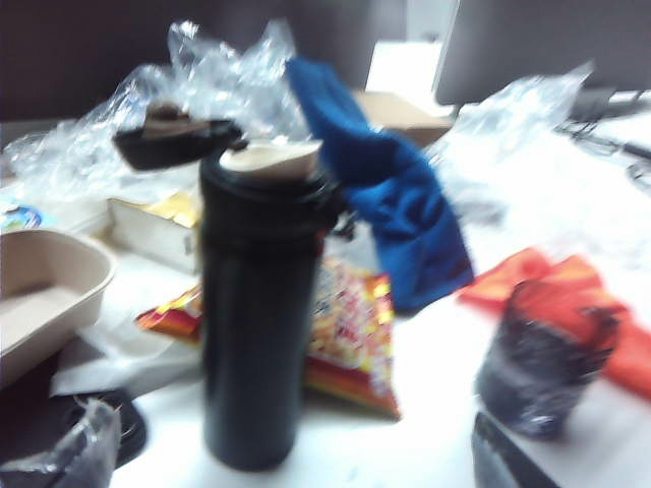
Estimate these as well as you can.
1. am i right that the thermos at pixel (253, 324) is further from camera than the cup at pixel (539, 356)
Yes or no?
no
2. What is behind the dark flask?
A shiny red and yellow snack bag is lying behind the flask.
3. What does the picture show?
A blurry view of a cluttered white table with a dark flask, a snack bag, cloths, plastic wrap and other items.
4. Can you estimate how far the cup at pixel (539, 356) is from the thermos at pixel (253, 324)?
20.1 centimeters
5. Depth to the surface at (347, 210), please.
22.0 centimeters
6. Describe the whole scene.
A black flask with its lid open stands on a messy white table, with a colorful snack bag, a blue cloth and a red cloth nearby. A beige tray is on the left, and a dark, cup-like object is on the right. Crumpled clear plastic and dark screens fill the background.
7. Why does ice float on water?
Ice is less dense than liquid water.
8. How far does the surface at (532, 113) lie from the point of view of this shot?
48.9 centimeters
